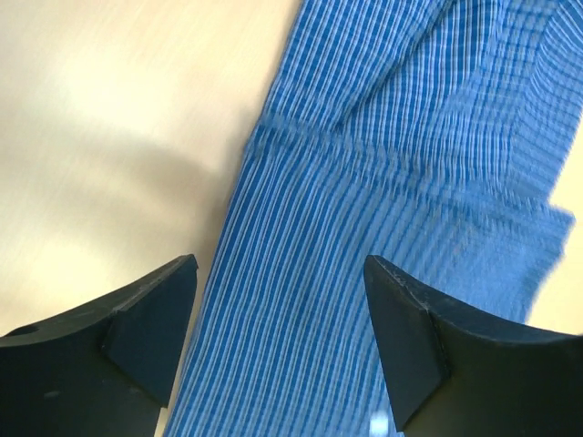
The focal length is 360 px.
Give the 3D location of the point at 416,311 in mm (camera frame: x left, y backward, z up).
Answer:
(-30, -86, -21)

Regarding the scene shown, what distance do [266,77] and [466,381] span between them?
0.198m

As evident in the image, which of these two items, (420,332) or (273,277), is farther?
(273,277)

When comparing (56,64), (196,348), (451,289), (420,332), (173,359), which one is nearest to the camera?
(420,332)

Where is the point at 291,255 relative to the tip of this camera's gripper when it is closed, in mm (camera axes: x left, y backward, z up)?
(-4, -74, -4)

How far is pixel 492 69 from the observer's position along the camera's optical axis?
23.9cm

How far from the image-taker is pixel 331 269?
23.1cm

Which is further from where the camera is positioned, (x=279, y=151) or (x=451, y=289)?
(x=451, y=289)

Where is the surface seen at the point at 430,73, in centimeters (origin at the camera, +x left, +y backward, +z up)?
(-8.8, -22.9, 9.7)

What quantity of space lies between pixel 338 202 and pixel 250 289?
7.8cm

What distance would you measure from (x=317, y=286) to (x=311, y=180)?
0.222ft

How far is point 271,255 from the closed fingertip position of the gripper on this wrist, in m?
0.070

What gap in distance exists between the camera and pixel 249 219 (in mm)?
212

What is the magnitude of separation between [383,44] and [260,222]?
0.137m

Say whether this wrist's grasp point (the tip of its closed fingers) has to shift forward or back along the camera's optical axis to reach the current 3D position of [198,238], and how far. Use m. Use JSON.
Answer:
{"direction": "forward", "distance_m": 0.066}

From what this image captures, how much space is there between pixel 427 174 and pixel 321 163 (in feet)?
0.247

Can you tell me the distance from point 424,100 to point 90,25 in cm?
19.7

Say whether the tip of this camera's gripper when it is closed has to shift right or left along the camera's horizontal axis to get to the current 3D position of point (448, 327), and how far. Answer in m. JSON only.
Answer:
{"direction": "right", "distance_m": 0.038}

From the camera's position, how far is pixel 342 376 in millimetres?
240

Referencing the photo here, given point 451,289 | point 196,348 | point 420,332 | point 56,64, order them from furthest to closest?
point 451,289
point 196,348
point 56,64
point 420,332

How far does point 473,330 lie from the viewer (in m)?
0.069

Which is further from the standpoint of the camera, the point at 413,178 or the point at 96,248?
the point at 413,178

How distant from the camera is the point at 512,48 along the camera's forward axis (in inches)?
9.48

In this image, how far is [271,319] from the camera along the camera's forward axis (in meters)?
0.224

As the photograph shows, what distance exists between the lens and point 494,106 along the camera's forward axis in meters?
0.247

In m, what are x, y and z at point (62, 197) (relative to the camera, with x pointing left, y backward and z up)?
(0.124, -0.189, 0.014)

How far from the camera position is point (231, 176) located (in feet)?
0.708
